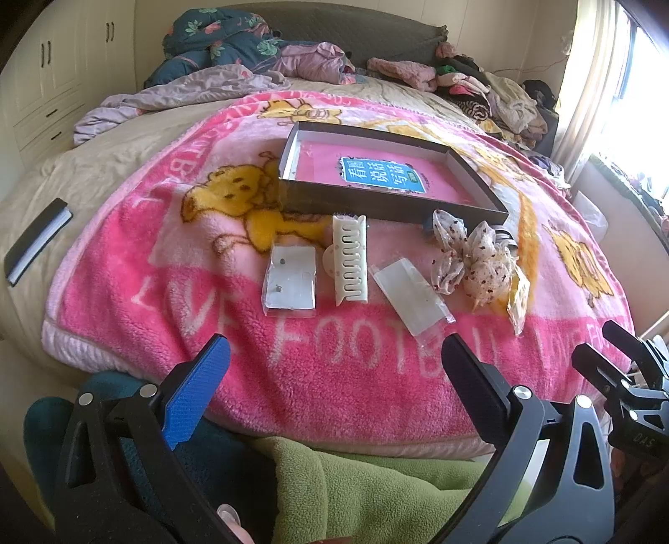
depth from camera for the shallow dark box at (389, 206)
276 mm
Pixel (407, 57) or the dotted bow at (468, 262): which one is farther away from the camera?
pixel (407, 57)
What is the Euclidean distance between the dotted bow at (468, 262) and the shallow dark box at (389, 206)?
105 mm
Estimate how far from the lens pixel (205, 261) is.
218 mm
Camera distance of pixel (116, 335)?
162 mm
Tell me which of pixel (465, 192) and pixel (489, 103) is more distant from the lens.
pixel (489, 103)
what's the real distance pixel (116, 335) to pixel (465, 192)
504 mm
